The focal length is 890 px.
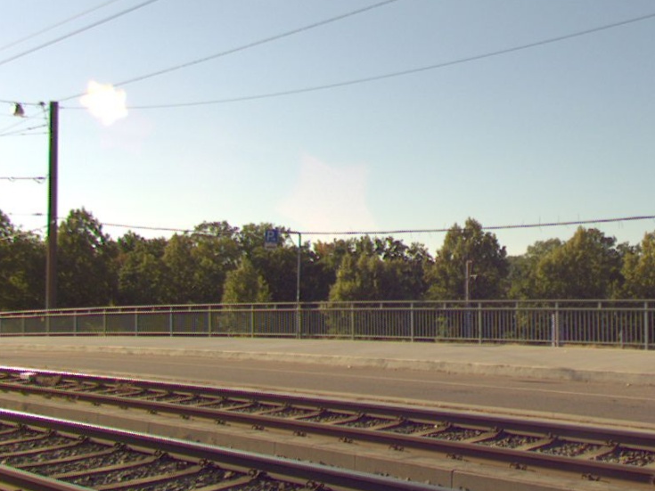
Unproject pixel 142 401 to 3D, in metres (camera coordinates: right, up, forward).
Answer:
(-2.53, -2.11, 12.70)

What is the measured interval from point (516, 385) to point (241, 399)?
6125 millimetres

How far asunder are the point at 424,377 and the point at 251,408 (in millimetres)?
7119

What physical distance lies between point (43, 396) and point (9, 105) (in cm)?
1798

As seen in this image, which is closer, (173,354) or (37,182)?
(173,354)

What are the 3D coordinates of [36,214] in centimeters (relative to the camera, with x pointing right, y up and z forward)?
(-1387, 141, 4506)

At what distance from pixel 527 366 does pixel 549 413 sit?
259 inches

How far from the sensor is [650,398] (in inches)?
531

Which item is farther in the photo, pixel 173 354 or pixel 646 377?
pixel 173 354

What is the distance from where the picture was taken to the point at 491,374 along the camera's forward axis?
18.8 meters

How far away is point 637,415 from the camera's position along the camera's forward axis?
443 inches

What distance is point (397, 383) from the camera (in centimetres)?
1669

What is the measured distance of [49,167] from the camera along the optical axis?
1788 inches

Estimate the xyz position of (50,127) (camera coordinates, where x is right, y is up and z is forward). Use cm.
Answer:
(-1338, 558, 4563)

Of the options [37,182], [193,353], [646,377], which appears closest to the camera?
[646,377]

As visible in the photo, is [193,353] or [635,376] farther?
[193,353]

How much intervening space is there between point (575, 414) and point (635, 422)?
93cm

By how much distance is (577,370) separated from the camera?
1723cm

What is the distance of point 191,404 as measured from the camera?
40.3ft

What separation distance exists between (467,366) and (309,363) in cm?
513

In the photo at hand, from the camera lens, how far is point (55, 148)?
150 ft

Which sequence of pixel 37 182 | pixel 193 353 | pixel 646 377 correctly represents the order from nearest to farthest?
pixel 646 377 < pixel 193 353 < pixel 37 182

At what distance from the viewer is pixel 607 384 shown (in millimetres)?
16500
